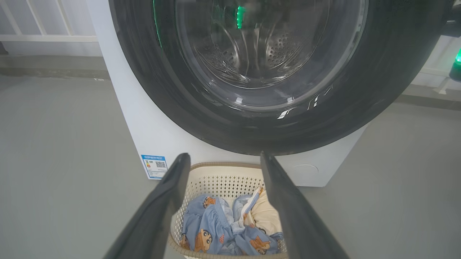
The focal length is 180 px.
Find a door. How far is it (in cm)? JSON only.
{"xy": [360, 90], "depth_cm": 33.0}
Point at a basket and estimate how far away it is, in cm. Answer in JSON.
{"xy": [223, 183], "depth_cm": 53.2}
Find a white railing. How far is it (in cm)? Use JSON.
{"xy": [36, 36], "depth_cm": 102.1}
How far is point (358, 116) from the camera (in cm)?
35.2
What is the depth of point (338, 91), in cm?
34.4
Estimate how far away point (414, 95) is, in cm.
119.9
